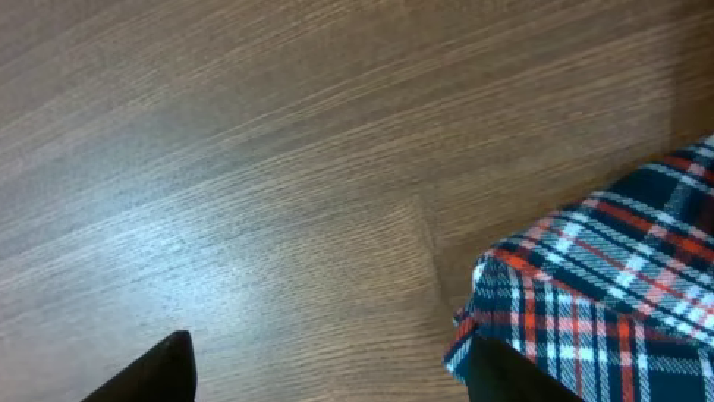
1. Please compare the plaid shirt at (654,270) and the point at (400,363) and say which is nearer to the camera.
The plaid shirt at (654,270) is nearer the lens.
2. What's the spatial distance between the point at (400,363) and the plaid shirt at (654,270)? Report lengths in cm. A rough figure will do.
13 centimetres
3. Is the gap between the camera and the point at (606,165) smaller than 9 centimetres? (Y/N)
N.
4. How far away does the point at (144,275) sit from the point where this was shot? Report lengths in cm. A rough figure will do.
The depth is 30 centimetres.
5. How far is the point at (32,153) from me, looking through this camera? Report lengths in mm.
Maybe 322 millimetres.
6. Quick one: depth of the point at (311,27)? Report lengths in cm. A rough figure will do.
Its depth is about 26 centimetres.
